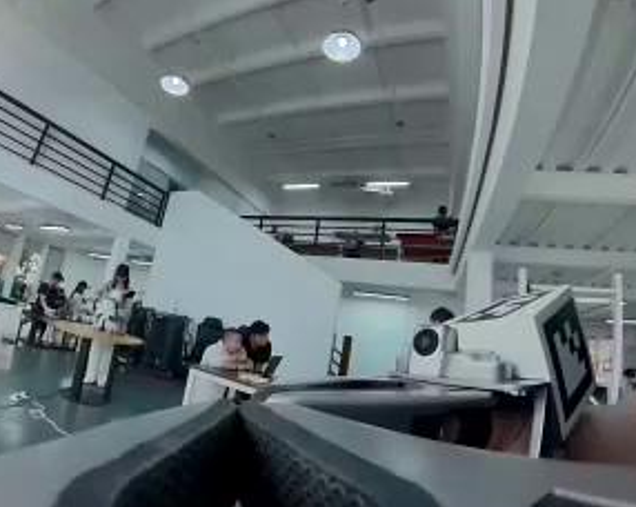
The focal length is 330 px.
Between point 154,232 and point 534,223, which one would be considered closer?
point 534,223

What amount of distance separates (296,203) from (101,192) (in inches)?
253.30

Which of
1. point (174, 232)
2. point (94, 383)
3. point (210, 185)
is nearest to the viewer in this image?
point (94, 383)

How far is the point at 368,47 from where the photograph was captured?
18.773ft

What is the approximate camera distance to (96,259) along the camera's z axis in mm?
6879

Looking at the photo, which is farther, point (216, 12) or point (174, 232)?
point (174, 232)

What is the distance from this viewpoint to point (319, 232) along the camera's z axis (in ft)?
24.134

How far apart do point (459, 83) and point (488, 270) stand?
3.342m

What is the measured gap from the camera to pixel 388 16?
5.038m

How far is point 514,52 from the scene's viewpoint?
1419 millimetres

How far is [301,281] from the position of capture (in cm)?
544.5

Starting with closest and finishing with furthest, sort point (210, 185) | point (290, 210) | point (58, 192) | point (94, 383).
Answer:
point (94, 383) → point (58, 192) → point (210, 185) → point (290, 210)

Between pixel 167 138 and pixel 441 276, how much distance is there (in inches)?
256.12

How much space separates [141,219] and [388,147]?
6.211 m

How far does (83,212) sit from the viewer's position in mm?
4855

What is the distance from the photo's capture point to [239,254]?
5.848 meters

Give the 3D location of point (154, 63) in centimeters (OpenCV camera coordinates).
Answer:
(-335.7, -416.6, 602.2)

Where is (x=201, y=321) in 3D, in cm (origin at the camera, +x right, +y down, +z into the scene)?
(-201.9, 122.4, 561.0)

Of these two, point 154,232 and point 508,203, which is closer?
point 508,203

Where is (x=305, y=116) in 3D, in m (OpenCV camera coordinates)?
(-0.208, -3.246, 7.687)

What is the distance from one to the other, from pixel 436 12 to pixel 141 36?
5.530 meters

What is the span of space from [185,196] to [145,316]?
267.8 centimetres

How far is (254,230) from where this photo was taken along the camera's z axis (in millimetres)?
5936
